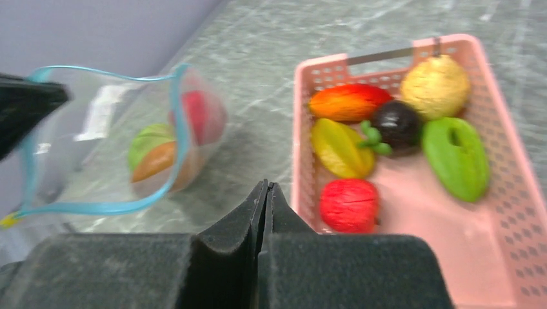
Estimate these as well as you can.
Along where the gripper points, the separation between its tips and the food at [348, 102] is 20 centimeters.
Distance from the fingertips to the basket at [485, 237]: 27 centimeters.
